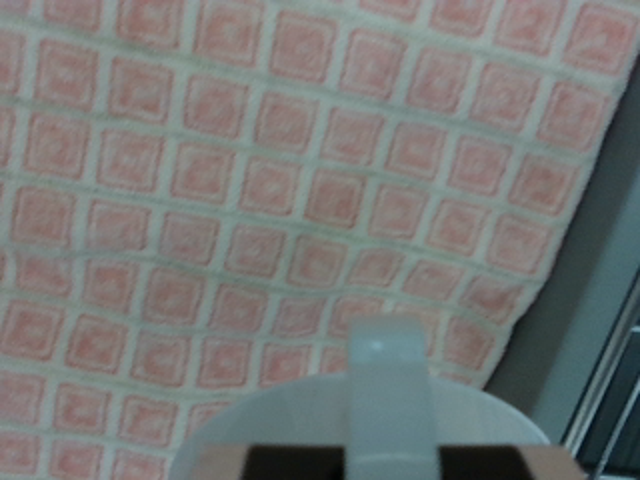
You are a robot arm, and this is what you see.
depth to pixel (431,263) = 21.4 cm
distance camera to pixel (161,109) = 18.7 cm
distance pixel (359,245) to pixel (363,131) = 3.9 cm
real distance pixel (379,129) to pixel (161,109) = 6.8 cm
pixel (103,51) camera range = 17.9 cm
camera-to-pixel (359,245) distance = 20.8 cm
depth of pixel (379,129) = 19.7 cm
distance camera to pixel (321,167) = 20.0 cm
